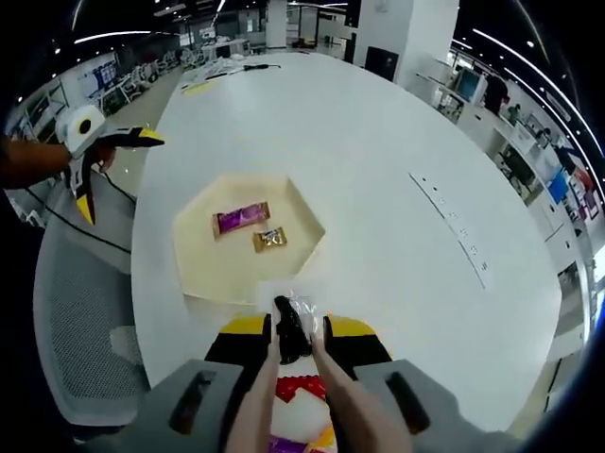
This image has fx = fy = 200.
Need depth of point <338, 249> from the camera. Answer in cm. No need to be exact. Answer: 28 centimeters, roughly.
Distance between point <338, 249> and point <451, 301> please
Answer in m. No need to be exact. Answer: Straight line: 0.21 meters.
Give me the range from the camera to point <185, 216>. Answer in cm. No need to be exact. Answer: It's 27 centimeters away.
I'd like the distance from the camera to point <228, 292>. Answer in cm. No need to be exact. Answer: Estimated at 24 centimeters.
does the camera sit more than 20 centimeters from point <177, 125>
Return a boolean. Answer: true
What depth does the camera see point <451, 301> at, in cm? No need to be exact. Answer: I'd say 23 centimeters.
